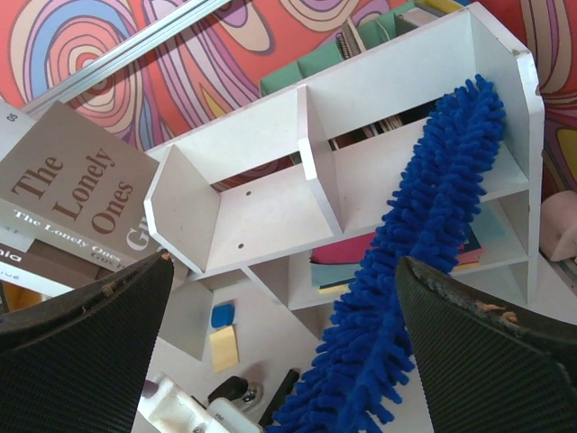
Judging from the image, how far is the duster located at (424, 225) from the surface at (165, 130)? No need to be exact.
25 inches
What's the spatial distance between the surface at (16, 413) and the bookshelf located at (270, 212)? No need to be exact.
16 inches
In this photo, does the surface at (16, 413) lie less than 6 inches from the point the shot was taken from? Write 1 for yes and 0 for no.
1
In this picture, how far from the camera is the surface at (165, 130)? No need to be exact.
30 inches
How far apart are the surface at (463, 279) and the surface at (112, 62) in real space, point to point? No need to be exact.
27 inches
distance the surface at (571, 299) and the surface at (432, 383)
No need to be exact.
19 inches
